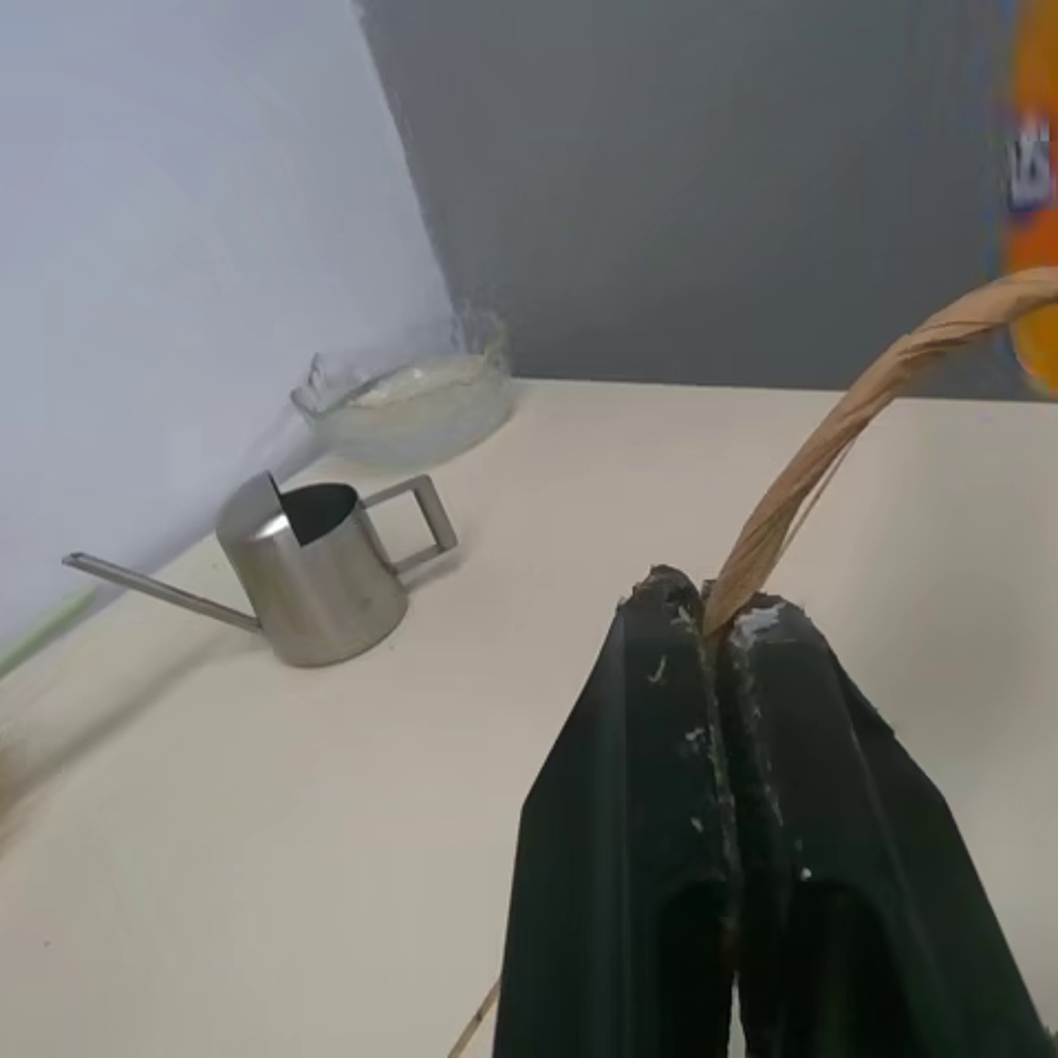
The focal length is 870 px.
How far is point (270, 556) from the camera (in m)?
0.415
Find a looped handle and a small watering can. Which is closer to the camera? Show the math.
Looped handle: at (829, 439), depth ≈ 9.0 cm
Small watering can: at (320, 578), depth ≈ 42.5 cm
Depths: 9.0 < 42.5
Answer: looped handle
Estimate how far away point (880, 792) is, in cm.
6.4
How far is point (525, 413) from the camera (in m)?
0.677
